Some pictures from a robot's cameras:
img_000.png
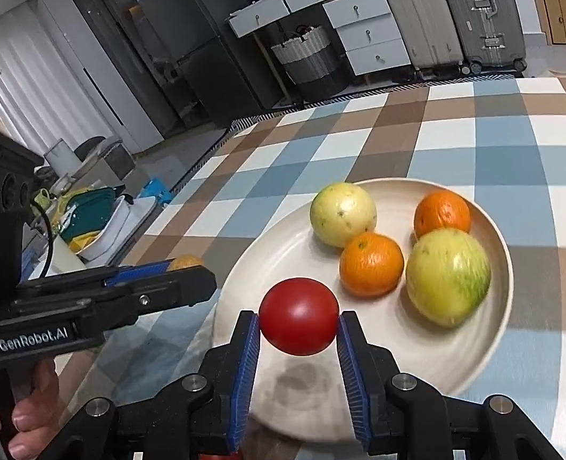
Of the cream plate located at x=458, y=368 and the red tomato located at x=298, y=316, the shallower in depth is the red tomato.
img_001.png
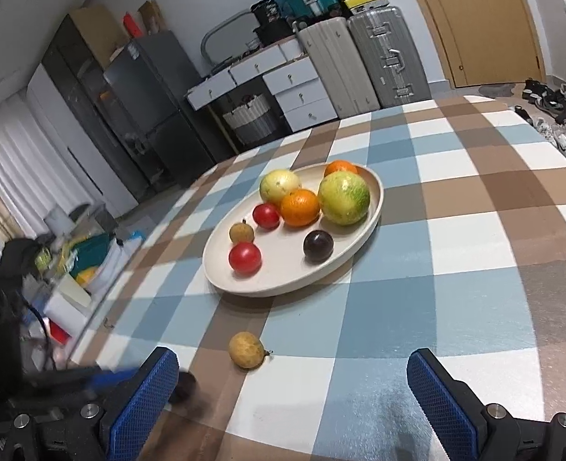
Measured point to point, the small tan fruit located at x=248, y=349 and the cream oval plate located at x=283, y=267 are 4.3 in apart.
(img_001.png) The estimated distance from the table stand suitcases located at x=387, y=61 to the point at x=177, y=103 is 70.4 in.
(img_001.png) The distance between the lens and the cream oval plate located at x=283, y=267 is 11.6 in.
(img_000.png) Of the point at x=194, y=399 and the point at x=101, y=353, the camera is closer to the point at x=194, y=399.
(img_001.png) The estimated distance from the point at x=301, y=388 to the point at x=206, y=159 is 105.8 in.
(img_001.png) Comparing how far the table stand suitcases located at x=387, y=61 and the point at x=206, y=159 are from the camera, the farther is the point at x=206, y=159.
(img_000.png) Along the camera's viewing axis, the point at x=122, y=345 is 13.2 in out.
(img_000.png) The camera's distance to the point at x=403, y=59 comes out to 68.6 in.
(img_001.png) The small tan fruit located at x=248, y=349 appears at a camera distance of 8.0 in.
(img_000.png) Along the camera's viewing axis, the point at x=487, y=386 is 5.8 in out.
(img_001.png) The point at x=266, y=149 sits 27.1 in from the camera.
